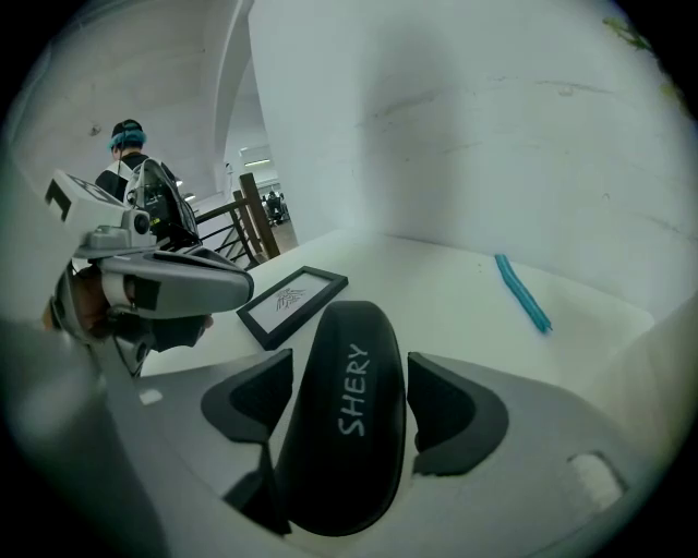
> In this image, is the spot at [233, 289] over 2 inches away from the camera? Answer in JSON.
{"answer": true}
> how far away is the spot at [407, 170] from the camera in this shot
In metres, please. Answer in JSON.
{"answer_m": 0.281}
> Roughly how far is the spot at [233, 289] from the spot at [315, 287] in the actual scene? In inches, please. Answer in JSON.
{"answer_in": 6.3}
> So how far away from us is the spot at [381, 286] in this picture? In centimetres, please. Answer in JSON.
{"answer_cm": 24.0}
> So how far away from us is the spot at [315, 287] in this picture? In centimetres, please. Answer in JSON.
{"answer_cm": 25.8}
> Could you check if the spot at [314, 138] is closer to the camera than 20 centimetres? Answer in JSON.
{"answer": false}
